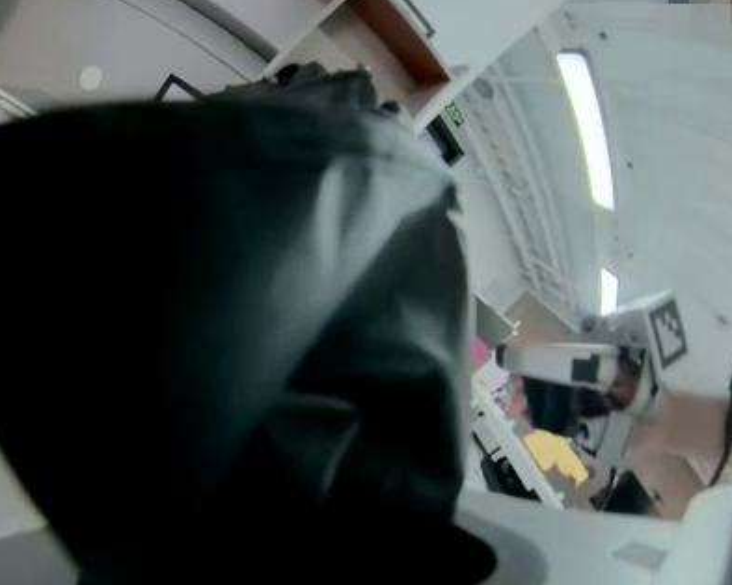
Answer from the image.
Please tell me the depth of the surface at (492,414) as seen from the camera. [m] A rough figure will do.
2.18 m
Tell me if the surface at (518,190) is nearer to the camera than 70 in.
no
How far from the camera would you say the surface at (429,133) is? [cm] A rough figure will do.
369 cm
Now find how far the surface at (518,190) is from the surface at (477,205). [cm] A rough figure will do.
71 cm
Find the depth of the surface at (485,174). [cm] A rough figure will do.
409 cm
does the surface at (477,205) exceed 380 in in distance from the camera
no
